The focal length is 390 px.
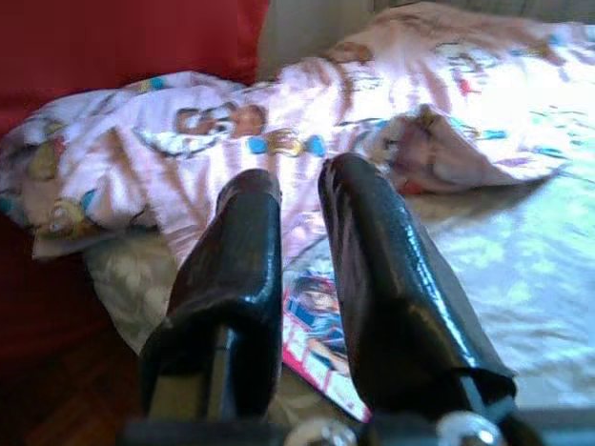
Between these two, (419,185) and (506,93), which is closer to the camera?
(419,185)

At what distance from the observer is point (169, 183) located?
22.65 inches

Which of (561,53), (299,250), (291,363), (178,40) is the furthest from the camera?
(561,53)

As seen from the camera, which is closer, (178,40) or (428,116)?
(428,116)

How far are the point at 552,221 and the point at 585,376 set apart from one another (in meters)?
0.257

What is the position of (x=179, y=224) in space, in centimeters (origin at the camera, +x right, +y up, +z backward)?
(-16.9, -0.2, -54.9)

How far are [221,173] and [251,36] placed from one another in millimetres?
496

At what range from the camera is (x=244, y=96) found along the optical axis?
33.82 inches

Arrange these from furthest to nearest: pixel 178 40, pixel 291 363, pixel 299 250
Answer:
pixel 178 40 > pixel 299 250 > pixel 291 363

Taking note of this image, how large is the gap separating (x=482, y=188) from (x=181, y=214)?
0.492 m

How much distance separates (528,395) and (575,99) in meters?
0.741

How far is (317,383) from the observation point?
40.6 centimetres

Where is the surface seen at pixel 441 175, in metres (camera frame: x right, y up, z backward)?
(0.230, 0.076, -0.607)

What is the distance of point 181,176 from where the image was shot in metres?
0.581

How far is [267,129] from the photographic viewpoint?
0.746 m

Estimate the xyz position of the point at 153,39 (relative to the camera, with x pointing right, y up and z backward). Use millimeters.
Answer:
(-289, 370, -763)

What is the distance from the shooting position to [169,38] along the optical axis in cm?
78.4

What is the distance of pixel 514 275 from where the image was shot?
513mm

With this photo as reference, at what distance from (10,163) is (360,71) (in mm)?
757

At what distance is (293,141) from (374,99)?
10.72 inches

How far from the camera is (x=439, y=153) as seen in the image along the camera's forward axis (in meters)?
0.598

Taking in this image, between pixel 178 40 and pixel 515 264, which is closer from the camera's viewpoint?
pixel 515 264

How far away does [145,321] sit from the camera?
576 mm
